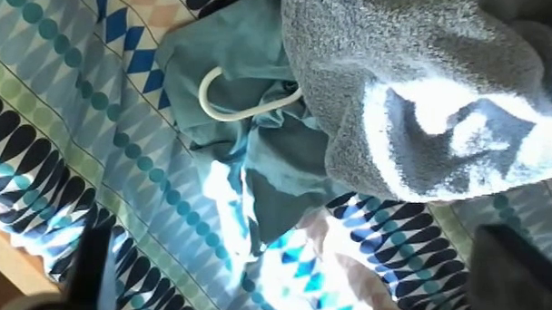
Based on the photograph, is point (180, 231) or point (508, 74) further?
point (180, 231)

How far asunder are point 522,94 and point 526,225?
23.8cm

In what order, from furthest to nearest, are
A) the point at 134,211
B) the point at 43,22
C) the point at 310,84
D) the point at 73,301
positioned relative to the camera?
the point at 134,211 > the point at 310,84 > the point at 43,22 > the point at 73,301

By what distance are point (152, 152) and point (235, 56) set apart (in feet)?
0.453

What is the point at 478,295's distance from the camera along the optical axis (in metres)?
0.165

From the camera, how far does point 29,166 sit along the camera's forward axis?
575 mm

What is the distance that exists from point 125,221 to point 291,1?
305 millimetres

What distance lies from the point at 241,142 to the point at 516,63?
10.36 inches

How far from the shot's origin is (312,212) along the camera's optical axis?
2.515ft

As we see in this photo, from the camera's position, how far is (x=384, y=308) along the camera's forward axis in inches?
33.19

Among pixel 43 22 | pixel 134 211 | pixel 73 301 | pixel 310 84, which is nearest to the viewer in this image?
pixel 73 301

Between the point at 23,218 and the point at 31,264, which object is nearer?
the point at 23,218

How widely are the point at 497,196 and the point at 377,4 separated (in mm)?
326

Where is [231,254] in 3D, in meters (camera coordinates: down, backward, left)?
(0.116, -0.776, 0.053)

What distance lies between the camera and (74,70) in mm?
586

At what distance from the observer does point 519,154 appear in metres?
0.662

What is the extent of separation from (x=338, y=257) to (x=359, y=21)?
353 mm

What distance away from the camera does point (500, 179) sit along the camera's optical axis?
26.03 inches

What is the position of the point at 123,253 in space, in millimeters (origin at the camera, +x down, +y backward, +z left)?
(108, -713, 168)

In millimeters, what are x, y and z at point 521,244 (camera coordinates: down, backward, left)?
(19, -154, -52)

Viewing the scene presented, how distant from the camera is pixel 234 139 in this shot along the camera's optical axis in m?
0.696

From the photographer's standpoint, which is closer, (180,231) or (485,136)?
(485,136)

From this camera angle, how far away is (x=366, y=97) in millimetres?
604
